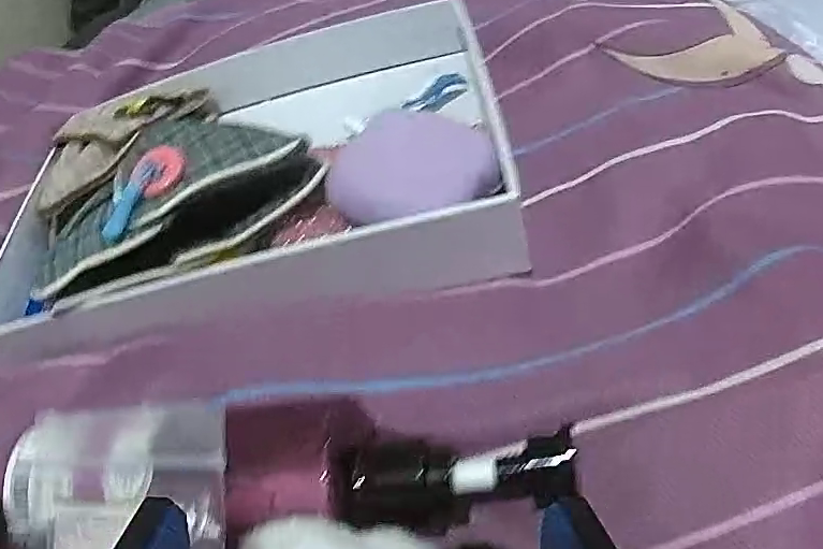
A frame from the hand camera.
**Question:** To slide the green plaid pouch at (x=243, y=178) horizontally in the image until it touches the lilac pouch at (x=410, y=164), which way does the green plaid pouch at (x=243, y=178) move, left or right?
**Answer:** right

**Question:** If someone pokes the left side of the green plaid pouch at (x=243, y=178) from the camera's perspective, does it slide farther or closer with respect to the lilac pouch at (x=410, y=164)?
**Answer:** closer

